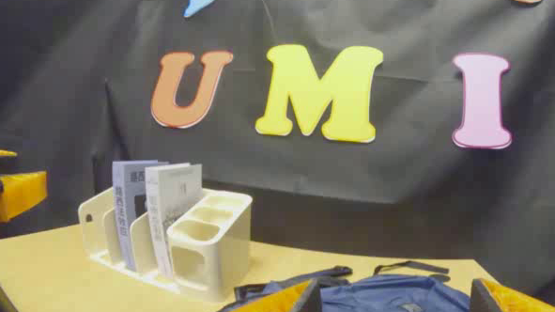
What depth would a depth sensor at the camera report for point x=340, y=89? 32.8 inches
What's the depth of point x=272, y=46 in this frame? 36.8 inches
Measure how far point x=214, y=56 and the bookshelf at x=210, y=247 are from each other. 30.4 inches
Is point x=519, y=75 nearer the camera than the bookshelf at x=210, y=247 is? True or false? false
Determine the distance from point x=272, y=46 to point x=340, y=89. 11.4 inches
Give me the range from the camera to point x=468, y=15. 27.8 inches
